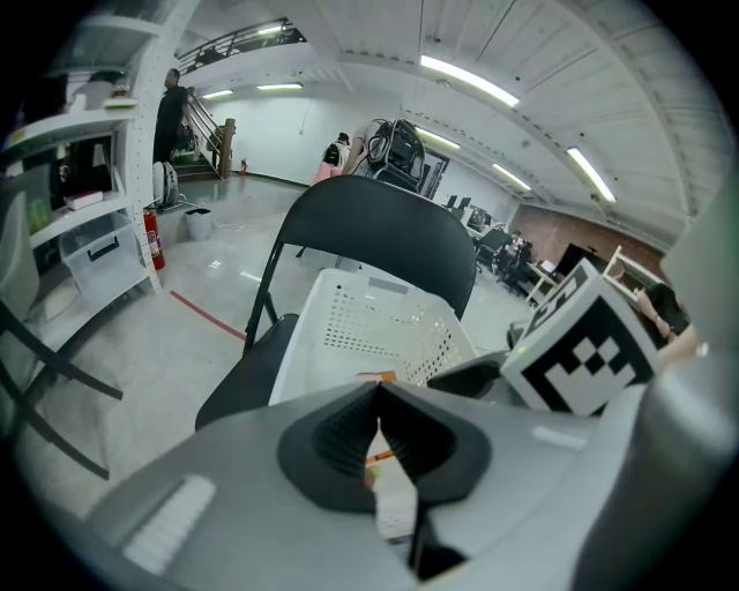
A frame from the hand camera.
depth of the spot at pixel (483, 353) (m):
1.26
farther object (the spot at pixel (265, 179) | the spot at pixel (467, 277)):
spot at pixel (265, 179)
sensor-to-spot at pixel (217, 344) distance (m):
0.66
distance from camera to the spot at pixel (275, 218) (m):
2.06
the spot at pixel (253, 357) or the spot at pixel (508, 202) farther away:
spot at pixel (508, 202)
